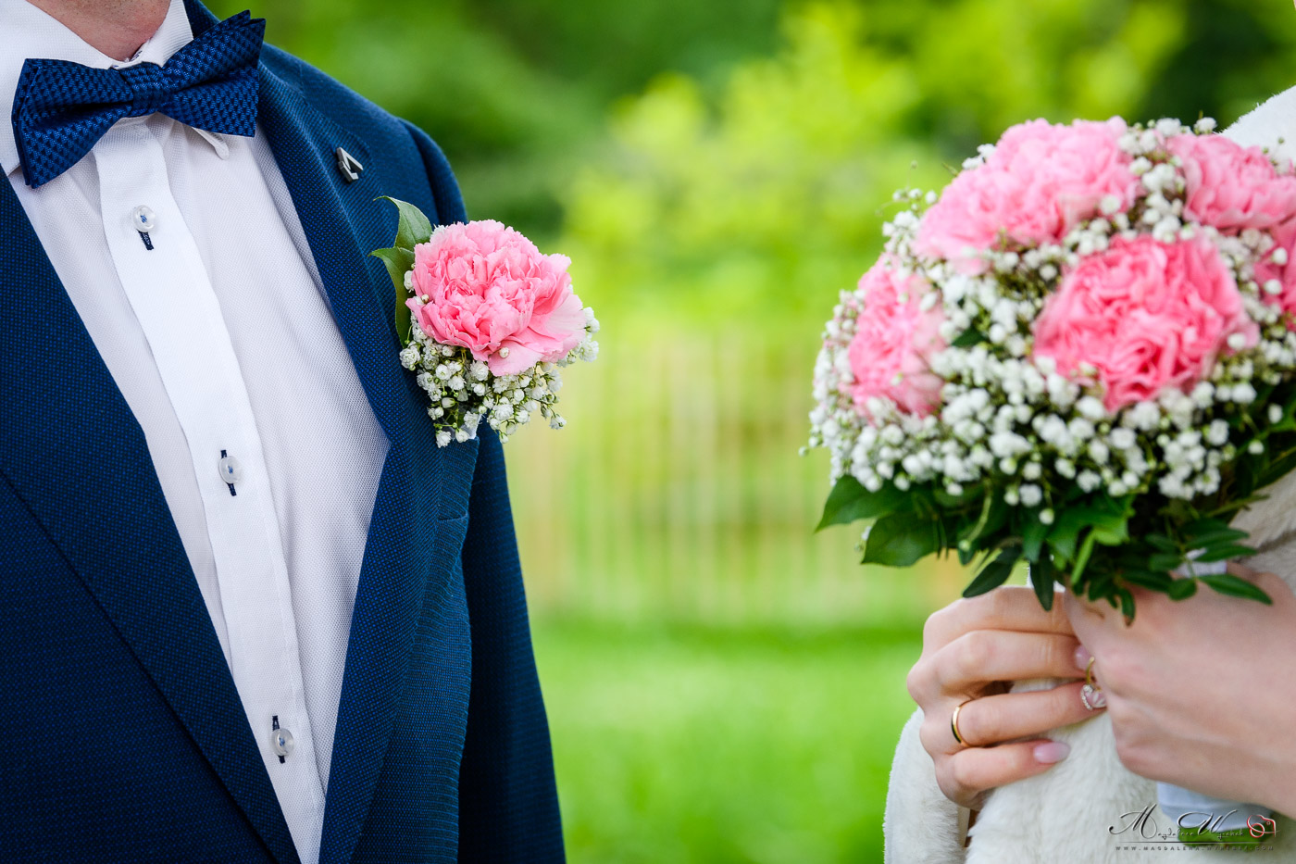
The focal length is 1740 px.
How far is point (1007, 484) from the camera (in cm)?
64.5
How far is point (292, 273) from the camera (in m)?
0.82
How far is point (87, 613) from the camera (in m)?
0.71
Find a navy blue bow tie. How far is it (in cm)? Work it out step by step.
Location: (135, 93)
Edges: (13, 131), (259, 56)
Apparent size = √((259 − 13)² + (131 − 56)²) = 257 px
Real size ≈ 11.5 cm
Depth = focal length × real size / apparent size = 1740 × 11.5 / 257 = 77.9 cm
